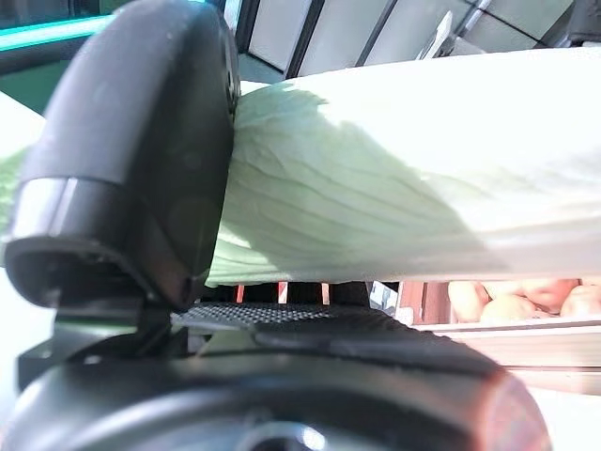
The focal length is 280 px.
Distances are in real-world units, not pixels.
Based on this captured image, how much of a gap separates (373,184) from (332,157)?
14 mm

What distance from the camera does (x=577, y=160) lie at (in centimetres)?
7.0

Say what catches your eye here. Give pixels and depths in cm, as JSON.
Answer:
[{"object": "cabbage", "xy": [377, 188], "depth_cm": 8.0}]

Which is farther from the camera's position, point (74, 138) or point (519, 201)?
point (519, 201)

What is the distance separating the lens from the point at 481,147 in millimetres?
75

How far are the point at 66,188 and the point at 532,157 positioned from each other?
4.01 inches

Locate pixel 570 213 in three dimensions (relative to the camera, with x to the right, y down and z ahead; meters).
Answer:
(0.074, -0.003, 0.071)

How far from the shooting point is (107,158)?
4.5 centimetres

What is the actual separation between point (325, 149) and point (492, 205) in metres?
0.05

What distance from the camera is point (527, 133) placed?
7.3cm

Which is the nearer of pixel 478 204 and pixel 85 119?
pixel 85 119

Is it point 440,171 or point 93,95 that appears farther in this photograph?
point 440,171

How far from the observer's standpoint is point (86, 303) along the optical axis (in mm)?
51

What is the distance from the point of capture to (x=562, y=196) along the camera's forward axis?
71 millimetres

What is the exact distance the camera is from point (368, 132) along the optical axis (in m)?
0.08

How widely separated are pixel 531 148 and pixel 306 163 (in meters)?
0.06

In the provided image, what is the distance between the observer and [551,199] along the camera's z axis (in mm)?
72

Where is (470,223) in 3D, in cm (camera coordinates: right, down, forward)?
(5.2, 0.0, 7.7)
